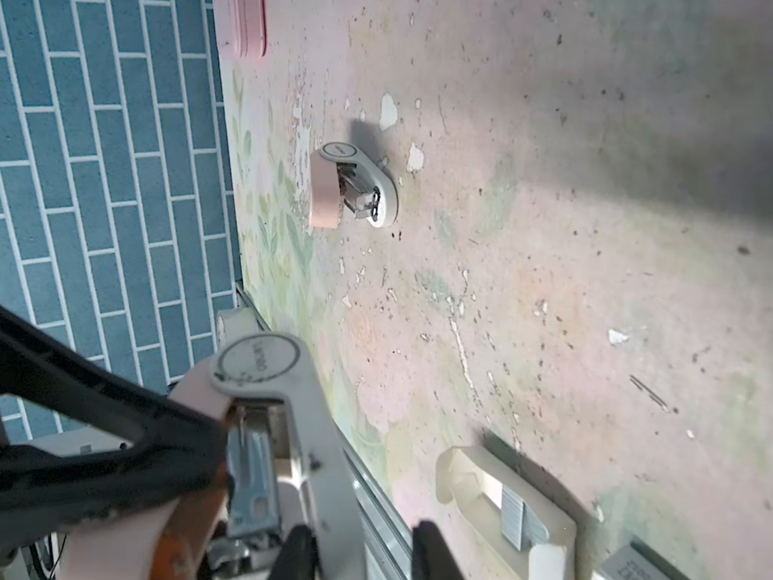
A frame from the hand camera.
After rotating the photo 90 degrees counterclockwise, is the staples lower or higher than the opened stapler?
higher
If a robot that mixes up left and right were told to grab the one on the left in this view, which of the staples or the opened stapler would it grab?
the staples
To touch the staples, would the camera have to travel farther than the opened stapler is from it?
yes
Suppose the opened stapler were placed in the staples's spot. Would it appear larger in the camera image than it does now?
no
